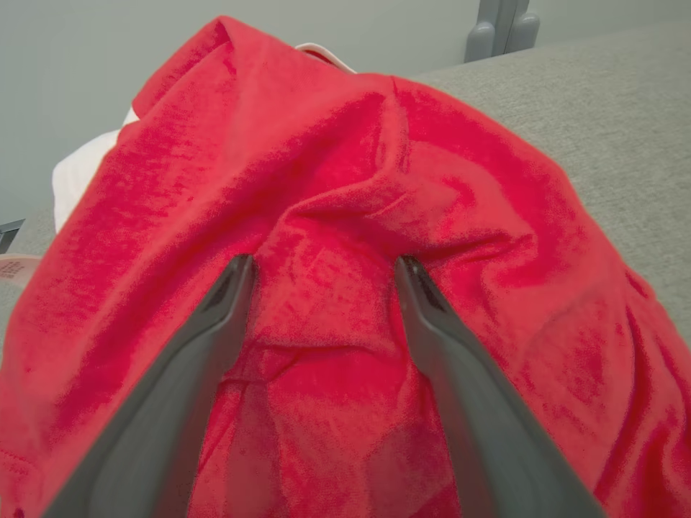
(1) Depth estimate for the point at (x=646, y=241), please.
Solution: 0.161 m
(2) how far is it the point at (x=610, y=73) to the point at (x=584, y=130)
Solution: 0.064 m
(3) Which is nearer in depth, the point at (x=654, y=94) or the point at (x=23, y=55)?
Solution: the point at (x=654, y=94)
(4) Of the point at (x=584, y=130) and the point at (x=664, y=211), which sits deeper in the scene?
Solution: the point at (x=584, y=130)
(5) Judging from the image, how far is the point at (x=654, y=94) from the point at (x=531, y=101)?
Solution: 0.068 m
